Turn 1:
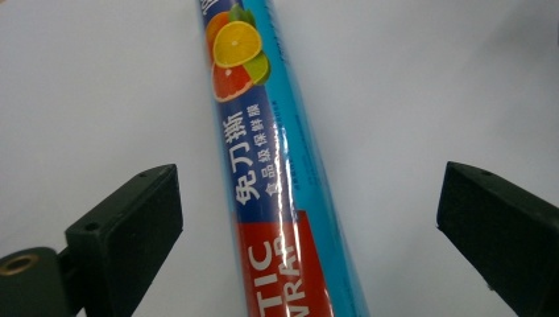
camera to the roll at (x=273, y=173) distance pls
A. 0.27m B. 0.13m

B

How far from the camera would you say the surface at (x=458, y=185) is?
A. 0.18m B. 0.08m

B

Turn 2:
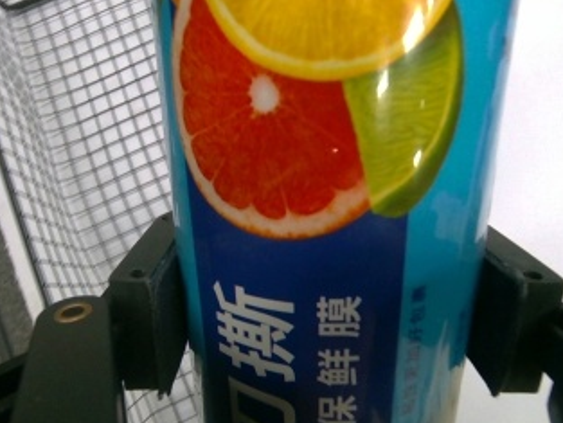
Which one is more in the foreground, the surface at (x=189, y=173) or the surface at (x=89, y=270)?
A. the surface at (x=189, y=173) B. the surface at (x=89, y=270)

A

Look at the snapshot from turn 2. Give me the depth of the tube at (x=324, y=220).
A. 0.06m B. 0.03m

A

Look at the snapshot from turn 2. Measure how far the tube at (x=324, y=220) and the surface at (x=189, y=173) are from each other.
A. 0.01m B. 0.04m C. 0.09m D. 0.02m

D

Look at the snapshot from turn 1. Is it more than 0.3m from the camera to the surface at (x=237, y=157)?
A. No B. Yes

A

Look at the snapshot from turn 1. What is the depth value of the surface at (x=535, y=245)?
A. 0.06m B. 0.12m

A

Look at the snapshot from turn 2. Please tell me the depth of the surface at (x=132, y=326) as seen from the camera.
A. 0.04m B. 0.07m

B

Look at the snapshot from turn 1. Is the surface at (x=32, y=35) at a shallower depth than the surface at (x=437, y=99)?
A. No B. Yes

A

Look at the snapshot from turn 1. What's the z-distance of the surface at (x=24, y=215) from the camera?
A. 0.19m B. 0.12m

A

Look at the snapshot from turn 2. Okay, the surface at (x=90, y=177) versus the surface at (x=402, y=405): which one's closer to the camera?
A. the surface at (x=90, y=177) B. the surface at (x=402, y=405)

B

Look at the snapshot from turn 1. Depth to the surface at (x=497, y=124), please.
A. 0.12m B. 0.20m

B

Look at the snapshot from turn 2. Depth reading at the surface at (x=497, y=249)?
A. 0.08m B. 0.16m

A

